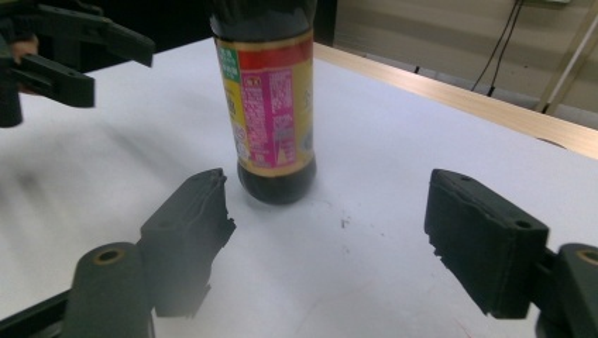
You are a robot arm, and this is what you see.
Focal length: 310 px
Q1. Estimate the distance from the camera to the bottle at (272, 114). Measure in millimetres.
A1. 197 mm

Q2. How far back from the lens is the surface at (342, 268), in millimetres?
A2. 207 mm

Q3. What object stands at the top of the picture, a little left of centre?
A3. A dark bottle with a colourful label

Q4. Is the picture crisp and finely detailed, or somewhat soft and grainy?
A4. Somewhat soft and grainy

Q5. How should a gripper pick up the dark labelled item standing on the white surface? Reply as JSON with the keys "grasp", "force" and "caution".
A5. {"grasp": "close the jaws around the sides of the body", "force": "firm but moderate", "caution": "keep it upright and avoid knocking it over"}

